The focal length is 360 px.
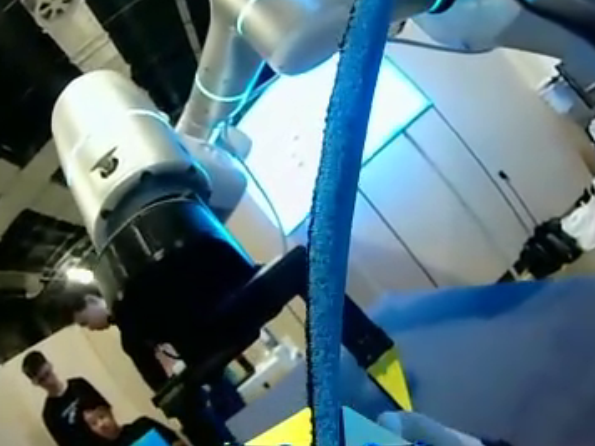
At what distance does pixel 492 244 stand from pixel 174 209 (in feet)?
7.668

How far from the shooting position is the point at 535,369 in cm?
22.4

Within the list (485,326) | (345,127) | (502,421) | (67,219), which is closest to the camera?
(345,127)

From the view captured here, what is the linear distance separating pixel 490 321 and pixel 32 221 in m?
5.600

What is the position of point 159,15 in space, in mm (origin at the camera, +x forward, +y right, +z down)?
(4151, -1995, -3008)

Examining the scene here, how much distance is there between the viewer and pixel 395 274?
2.134 meters

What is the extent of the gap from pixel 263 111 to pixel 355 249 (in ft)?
3.285

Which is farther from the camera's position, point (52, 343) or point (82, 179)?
point (52, 343)

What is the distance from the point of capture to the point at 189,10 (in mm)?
4110

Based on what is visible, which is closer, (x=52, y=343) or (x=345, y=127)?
(x=345, y=127)

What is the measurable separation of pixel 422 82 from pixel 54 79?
467.0cm

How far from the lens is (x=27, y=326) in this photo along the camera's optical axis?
4603 mm

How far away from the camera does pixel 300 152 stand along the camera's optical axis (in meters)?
1.798

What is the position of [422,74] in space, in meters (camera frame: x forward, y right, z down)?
(2.257, 0.850, -1.088)

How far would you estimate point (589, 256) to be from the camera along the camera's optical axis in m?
1.543

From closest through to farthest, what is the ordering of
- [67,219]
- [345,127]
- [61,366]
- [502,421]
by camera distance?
[345,127] → [502,421] → [61,366] → [67,219]

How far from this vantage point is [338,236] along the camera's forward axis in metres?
0.069

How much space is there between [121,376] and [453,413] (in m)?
2.813

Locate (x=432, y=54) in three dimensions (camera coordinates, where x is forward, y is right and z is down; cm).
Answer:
(224.2, 93.4, -126.7)

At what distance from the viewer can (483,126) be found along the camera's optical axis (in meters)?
2.175

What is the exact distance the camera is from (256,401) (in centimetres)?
88.2

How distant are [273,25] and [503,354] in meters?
0.425
